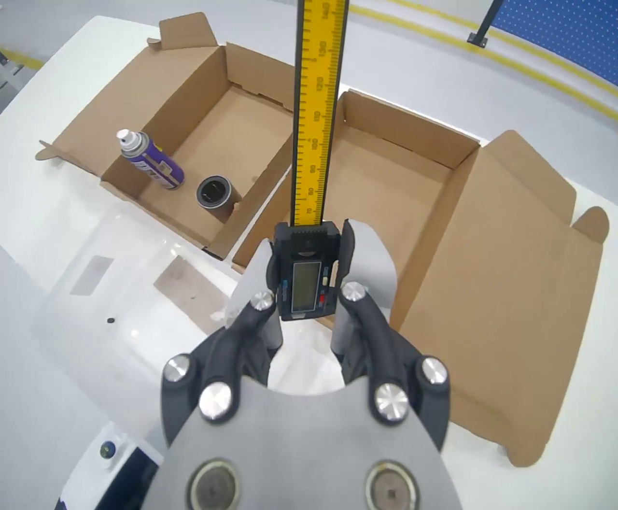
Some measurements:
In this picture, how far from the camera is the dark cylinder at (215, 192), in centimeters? 32.6cm
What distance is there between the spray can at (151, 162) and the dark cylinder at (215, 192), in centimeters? 10.3cm
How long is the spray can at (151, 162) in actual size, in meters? 0.113m
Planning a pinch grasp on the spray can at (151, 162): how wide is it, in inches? 1.7in
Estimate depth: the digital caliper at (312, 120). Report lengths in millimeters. 88mm
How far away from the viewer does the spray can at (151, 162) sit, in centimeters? 32.2cm
